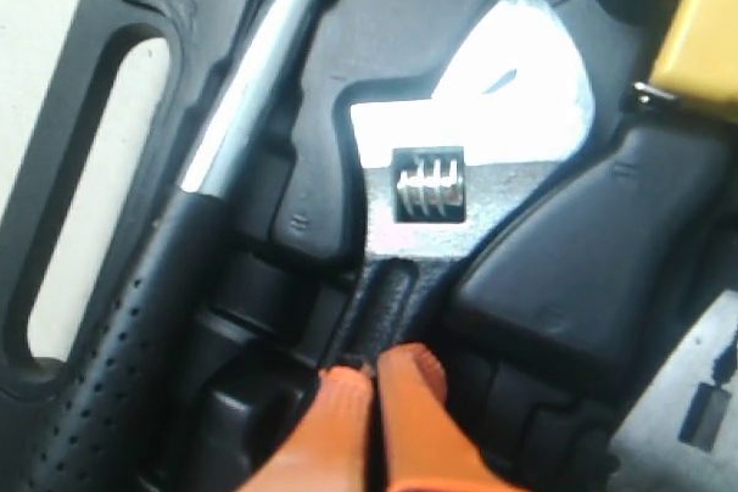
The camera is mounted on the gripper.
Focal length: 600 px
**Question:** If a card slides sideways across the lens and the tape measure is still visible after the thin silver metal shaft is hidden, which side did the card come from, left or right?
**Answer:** Left

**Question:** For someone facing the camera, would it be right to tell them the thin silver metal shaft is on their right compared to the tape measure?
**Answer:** Yes

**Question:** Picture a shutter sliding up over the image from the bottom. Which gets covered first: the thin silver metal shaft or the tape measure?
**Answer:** The thin silver metal shaft

